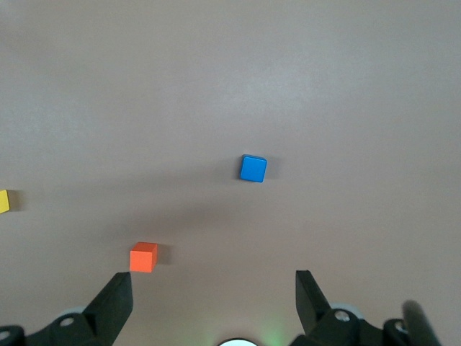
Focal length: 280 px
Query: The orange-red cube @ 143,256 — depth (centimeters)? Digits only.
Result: 62.7
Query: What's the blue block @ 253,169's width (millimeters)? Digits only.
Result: 52
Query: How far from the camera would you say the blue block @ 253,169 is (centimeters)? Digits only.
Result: 59.4
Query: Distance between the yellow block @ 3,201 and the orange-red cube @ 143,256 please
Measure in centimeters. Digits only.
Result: 35.1
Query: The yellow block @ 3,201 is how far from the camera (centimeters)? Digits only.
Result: 63.9
